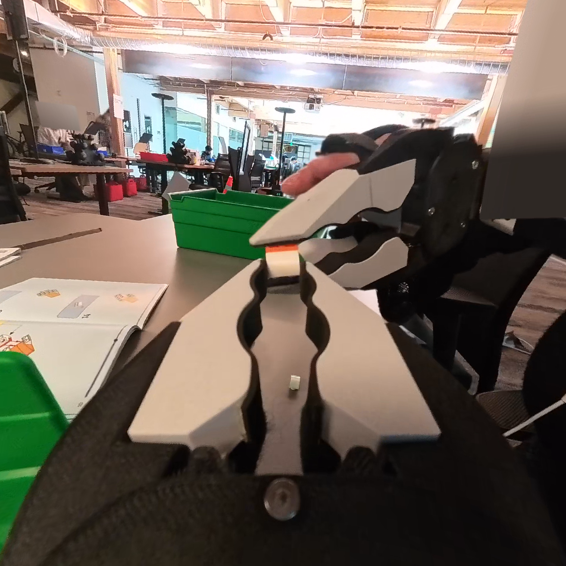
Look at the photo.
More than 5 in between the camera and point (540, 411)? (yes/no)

yes

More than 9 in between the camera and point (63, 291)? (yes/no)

yes

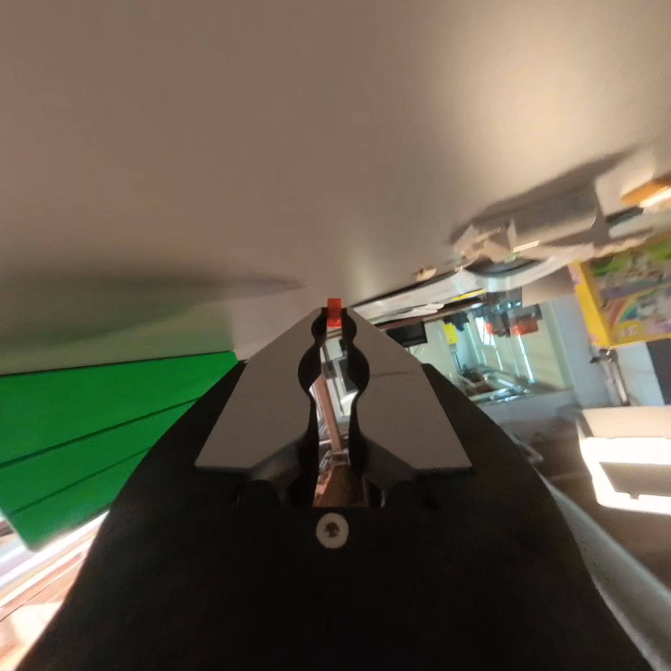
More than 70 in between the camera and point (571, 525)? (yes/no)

yes

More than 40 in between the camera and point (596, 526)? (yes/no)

yes

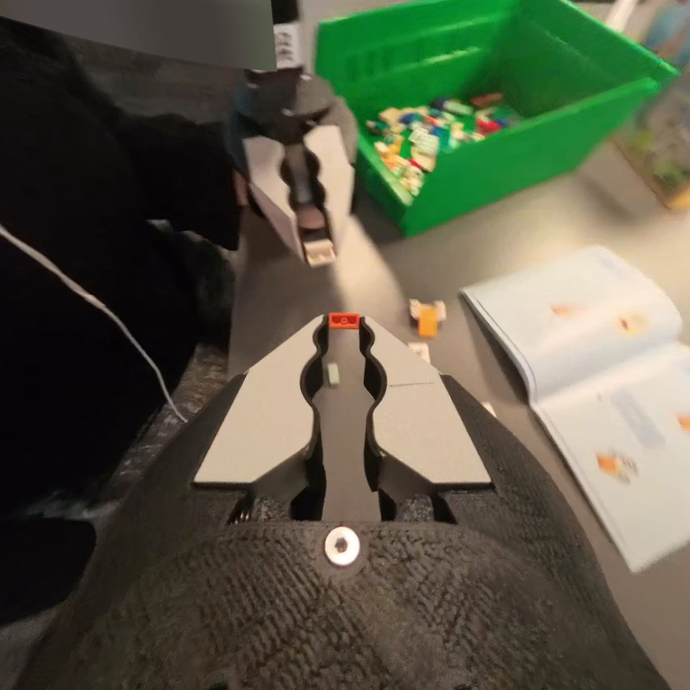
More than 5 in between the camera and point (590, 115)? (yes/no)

yes

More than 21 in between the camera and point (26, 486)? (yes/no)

no

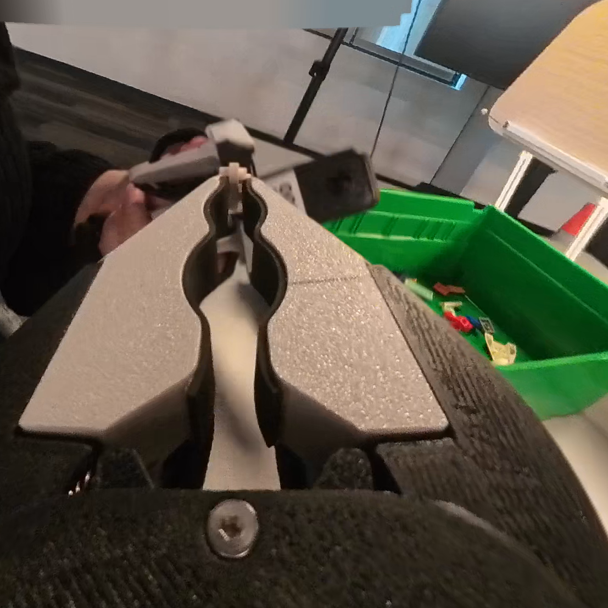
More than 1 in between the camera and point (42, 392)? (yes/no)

yes

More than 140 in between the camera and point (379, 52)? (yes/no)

no

